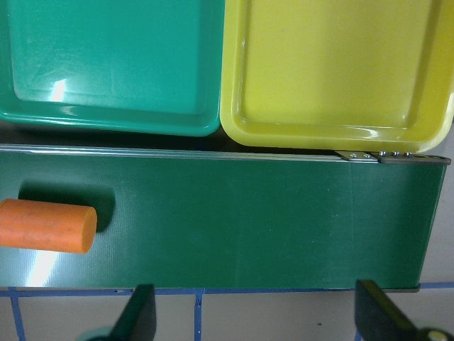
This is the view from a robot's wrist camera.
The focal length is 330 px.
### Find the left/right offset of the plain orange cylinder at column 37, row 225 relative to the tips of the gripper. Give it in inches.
left by 7.3

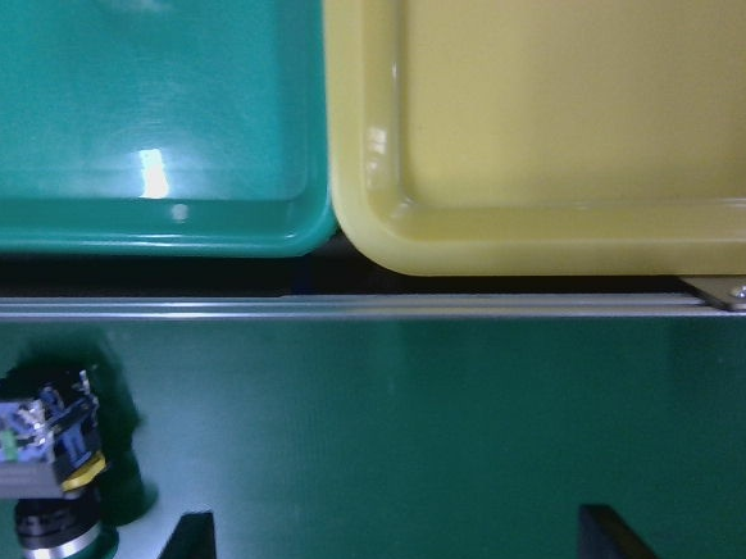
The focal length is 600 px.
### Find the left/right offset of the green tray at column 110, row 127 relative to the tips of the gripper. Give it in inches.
left by 4.7

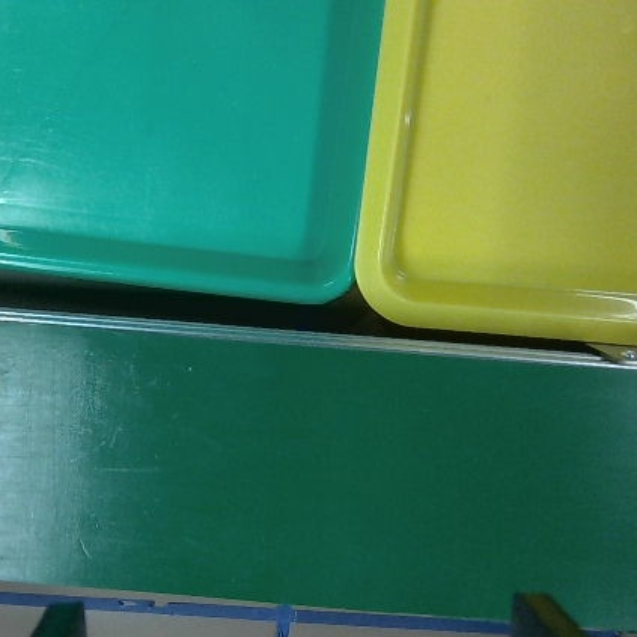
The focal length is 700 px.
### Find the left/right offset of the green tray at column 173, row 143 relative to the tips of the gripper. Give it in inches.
left by 2.0

